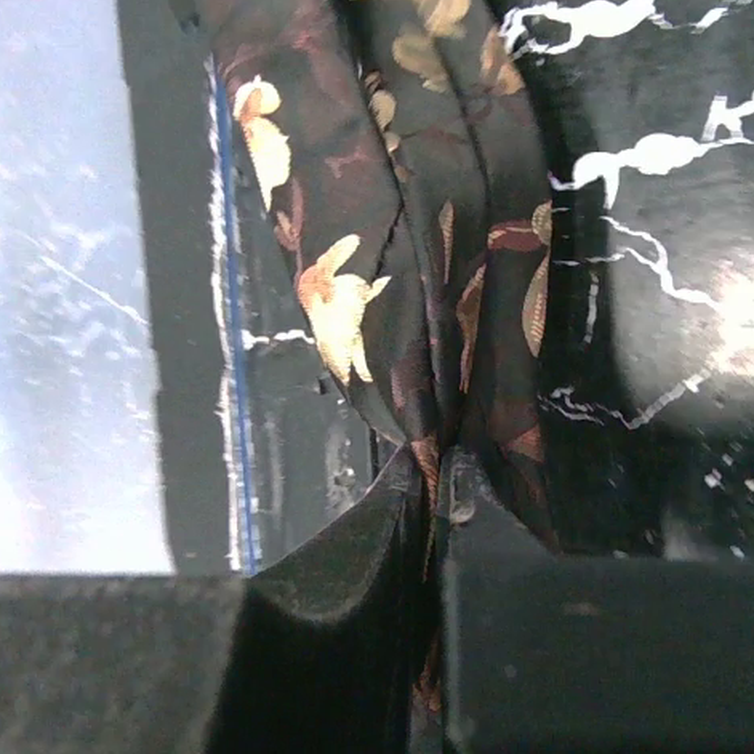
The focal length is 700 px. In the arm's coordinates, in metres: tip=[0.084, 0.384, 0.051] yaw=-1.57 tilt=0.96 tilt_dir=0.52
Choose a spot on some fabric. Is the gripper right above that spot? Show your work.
Fabric: at (367, 72)
Where the gripper would land: (524, 433)
Gap right in the picture ≈ -0.013 m
Gap up in the picture ≈ 0.081 m
Picture right, in the arm's axes = (cos(yaw), sin(yaw)) = (cos(-1.57), sin(-1.57)) = (0.001, -1.000)
Picture up, in the arm's axes = (-sin(yaw), cos(yaw)) = (1.000, 0.001)
Move = gap right * picture right + gap up * picture up = -0.013 * (0.001, -1.000) + 0.081 * (1.000, 0.001) = (0.081, 0.013) m
New position = tip + move = (0.084, 0.384) + (0.081, 0.013) = (0.165, 0.397) m
Length of the move = sqrt(0.081^2 + 0.013^2) = 0.082 m
Lined up (within 0.02 m)? 0.082 >= 0.02, so no
